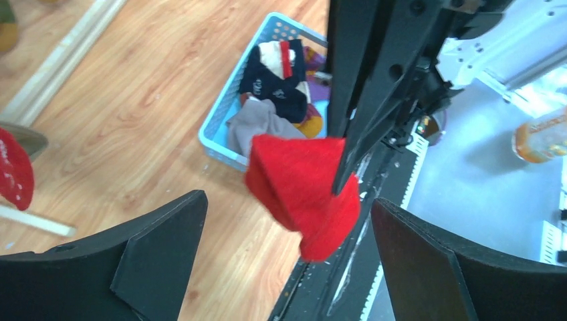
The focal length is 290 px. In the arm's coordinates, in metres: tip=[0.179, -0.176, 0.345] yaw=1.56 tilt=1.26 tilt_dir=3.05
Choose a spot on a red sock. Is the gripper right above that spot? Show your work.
Red sock: pixel (294, 164)
Spot straight below the gripper: (272, 213)
Gap right in the image ≈ 0.009 m
Gap up in the image ≈ 0.026 m
Image right, in the arm's axes = (cos(yaw), sin(yaw)) = (cos(1.56), sin(1.56)) = (0.011, 1.000)
Image up, in the arm's axes = (-sin(yaw), cos(yaw)) = (-1.000, 0.011)
Move = gap right · image right + gap up · image up = 0.009 · (0.011, 1.000) + 0.026 · (-1.000, 0.011) = (-0.026, 0.009) m
Goal = tip + move = (0.179, -0.176) + (-0.026, 0.009) = (0.153, -0.167) m
Distance to move = √((-0.026)² + 0.009²) = 0.028 m
Lined up (within 0.02 m)? 0.028 ≥ 0.02, so no
